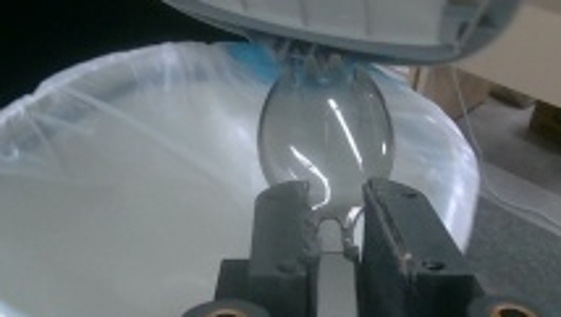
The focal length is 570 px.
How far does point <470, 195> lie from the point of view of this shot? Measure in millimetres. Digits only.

219

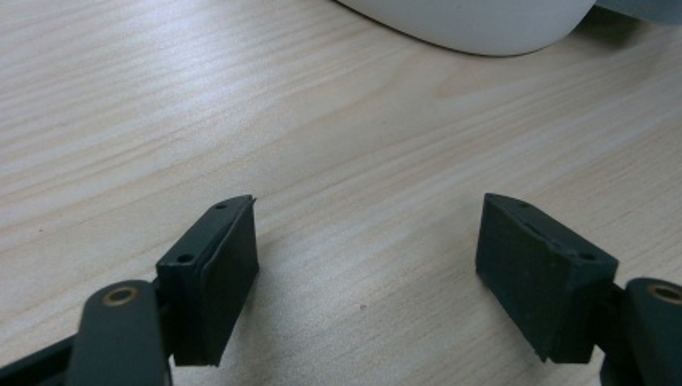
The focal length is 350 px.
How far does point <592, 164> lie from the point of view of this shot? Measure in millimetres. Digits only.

131

